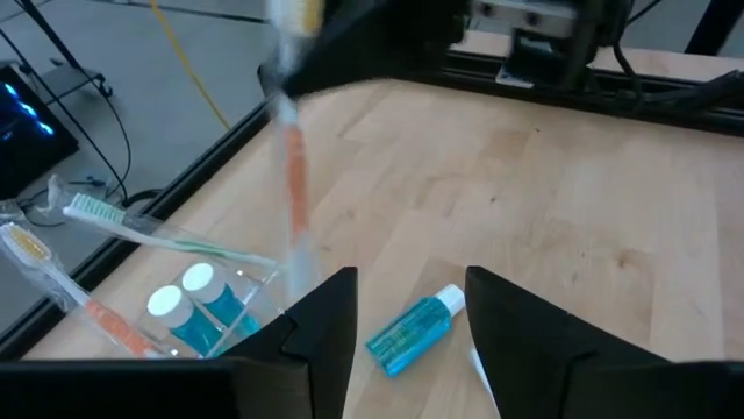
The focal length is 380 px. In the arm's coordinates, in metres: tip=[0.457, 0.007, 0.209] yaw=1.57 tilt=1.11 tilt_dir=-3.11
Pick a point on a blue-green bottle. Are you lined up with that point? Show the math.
Blue-green bottle: at (422, 325)
Spot straight below the gripper: below the picture
Gap right in the picture ≈ 0.013 m
Gap up in the picture ≈ 0.079 m
Picture right, in the arm's axes = (cos(yaw), sin(yaw)) = (cos(1.57), sin(1.57)) = (0.001, 1.000)
Picture up, in the arm's axes = (-sin(yaw), cos(yaw)) = (-1.000, 0.001)
Move = gap right · picture right + gap up · picture up = 0.013 · (0.001, 1.000) + 0.079 · (-1.000, 0.001) = (-0.079, 0.013) m
Goal = tip + move = (0.457, 0.007) + (-0.079, 0.013) = (0.378, 0.020) m
Length of the move = √((-0.079)² + 0.013²) = 0.080 m
Lined up (within 0.02 m)? 0.080 ≥ 0.02, so no
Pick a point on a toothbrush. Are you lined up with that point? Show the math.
Toothbrush: at (88, 210)
Spot straight below the gripper: below the picture
Gap right in the picture ≈ -0.188 m
Gap up in the picture ≈ 0.096 m
Picture right, in the arm's axes = (cos(yaw), sin(yaw)) = (cos(1.57), sin(1.57)) = (0.001, 1.000)
Picture up, in the arm's axes = (-sin(yaw), cos(yaw)) = (-1.000, 0.001)
Move = gap right · picture right + gap up · picture up = -0.188 · (0.001, 1.000) + 0.096 · (-1.000, 0.001) = (-0.096, -0.188) m
Goal = tip + move = (0.457, 0.007) + (-0.096, -0.188) = (0.361, -0.181) m
Length of the move = √((-0.096)² + (-0.188)²) = 0.211 m
Lined up (within 0.02 m)? 0.211 ≥ 0.02, so no
